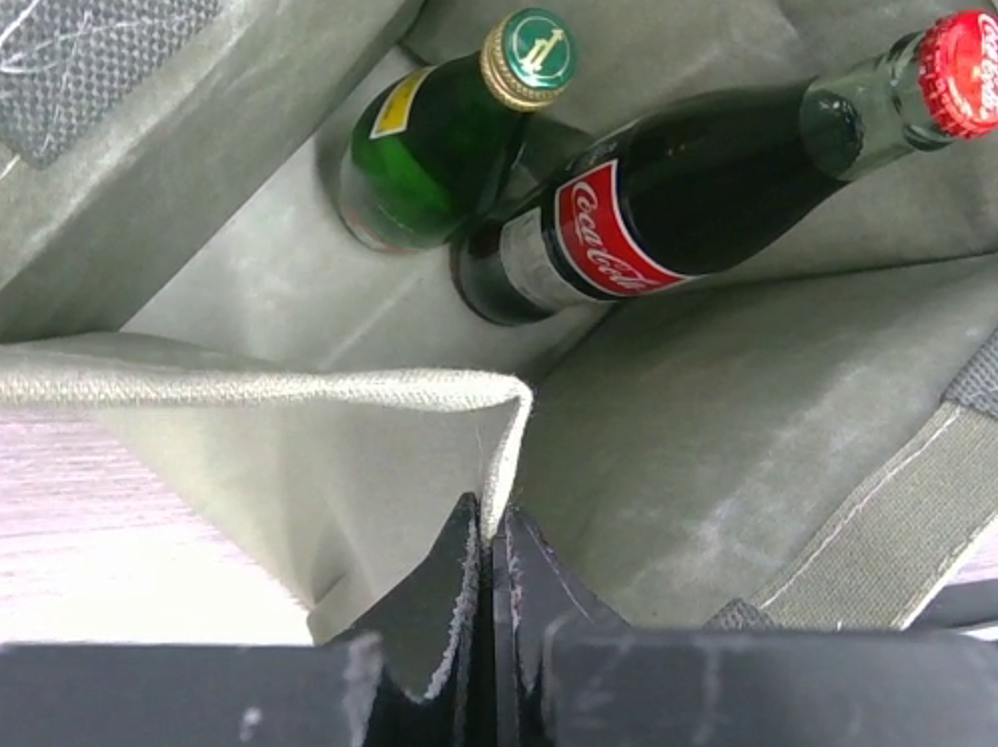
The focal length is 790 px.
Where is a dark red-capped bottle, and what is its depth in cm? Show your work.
Position in the image: (712, 177)
Edge pixels: (704, 94), (772, 242)
Apparent size = sqrt((772 - 704)^2 + (242 - 94)^2) = 163 px
Physical size ≈ 5.0 cm
Distance = focal length * physical size / apparent size = 790 * 5.0 / 163 = 24.2 cm
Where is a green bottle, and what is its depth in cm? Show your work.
Position in the image: (435, 147)
Edge pixels: (413, 75), (503, 183)
Apparent size = sqrt((503 - 413)^2 + (183 - 75)^2) = 141 px
Physical size ≈ 5.2 cm
Distance = focal length * physical size / apparent size = 790 * 5.2 / 141 = 29.1 cm
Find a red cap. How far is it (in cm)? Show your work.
Position in the image: (970, 57)
Edge pixels: (952, 17), (990, 129)
Apparent size = sqrt((990 - 952)^2 + (129 - 17)^2) = 118 px
Physical size ≈ 2.6 cm
Distance = focal length * physical size / apparent size = 790 * 2.6 / 118 = 17.4 cm
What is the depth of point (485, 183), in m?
0.31
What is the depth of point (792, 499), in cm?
18.0
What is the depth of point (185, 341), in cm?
36.6
